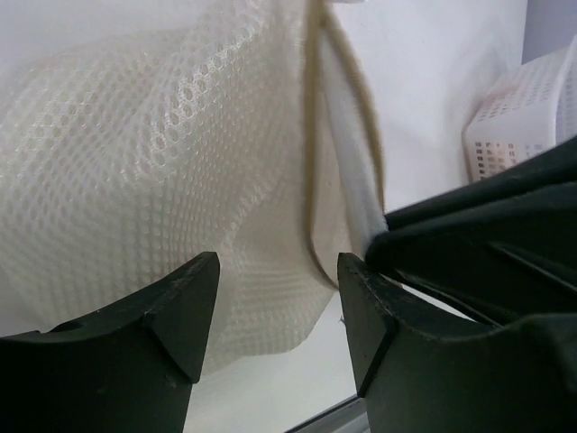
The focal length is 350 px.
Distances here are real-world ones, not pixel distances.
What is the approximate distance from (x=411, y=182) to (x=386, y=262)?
0.27 meters

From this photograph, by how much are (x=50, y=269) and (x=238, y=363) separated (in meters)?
0.12

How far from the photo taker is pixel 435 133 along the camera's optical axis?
39.8 cm

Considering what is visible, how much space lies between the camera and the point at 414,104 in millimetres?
355

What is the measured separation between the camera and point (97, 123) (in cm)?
13.9

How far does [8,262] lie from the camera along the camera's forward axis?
12.6cm

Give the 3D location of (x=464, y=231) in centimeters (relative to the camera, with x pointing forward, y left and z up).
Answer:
(10.3, -5.1, -0.3)

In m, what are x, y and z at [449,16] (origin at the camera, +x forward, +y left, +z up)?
(0.405, -0.184, 0.237)

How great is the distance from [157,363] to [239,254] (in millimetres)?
101

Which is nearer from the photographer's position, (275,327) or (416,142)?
(275,327)

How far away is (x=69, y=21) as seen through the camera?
0.14 m

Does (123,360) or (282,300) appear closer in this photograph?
(123,360)

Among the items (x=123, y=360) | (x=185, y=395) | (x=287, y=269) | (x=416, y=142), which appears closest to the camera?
(x=123, y=360)

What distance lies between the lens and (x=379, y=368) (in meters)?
0.09

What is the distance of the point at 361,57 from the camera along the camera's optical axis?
0.920 ft

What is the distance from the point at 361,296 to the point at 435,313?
0.078 ft

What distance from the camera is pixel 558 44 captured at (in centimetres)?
67.9
